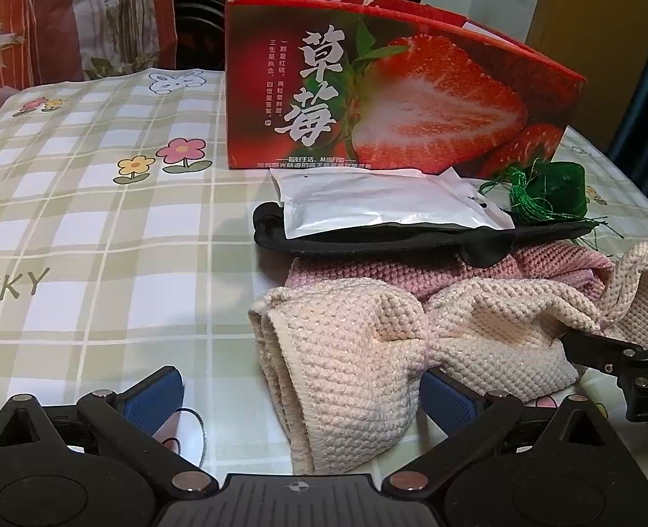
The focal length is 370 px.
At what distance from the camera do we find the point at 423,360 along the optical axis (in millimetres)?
143

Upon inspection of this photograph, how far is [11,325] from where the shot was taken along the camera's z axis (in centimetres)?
14.6

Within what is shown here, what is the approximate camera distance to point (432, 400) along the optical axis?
12.6cm

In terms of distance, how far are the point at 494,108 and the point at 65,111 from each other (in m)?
0.438

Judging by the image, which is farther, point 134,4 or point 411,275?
point 134,4

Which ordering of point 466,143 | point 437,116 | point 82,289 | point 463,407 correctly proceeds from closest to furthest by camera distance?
point 463,407 < point 82,289 < point 437,116 < point 466,143

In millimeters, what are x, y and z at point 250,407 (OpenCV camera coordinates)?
(-31, 61, 146)

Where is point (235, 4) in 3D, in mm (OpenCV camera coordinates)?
(-50, -156, 176)

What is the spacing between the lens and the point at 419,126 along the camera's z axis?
26.3 cm

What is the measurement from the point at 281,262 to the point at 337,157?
111 millimetres

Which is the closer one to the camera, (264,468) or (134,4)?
(264,468)

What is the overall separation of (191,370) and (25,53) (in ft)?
1.960

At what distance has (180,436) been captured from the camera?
131mm

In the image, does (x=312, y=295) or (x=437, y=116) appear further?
(x=437, y=116)

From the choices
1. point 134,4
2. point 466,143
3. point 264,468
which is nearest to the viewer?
point 264,468

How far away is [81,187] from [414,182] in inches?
9.65

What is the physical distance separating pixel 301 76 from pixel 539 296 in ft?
0.635

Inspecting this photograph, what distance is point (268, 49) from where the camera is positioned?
202 millimetres

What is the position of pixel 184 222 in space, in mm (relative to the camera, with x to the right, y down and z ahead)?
(-87, -26, 219)

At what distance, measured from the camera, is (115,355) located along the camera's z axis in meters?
0.151

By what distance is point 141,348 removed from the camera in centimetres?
15.7

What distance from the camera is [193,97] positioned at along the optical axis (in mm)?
358

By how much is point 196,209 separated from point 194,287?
0.066 meters
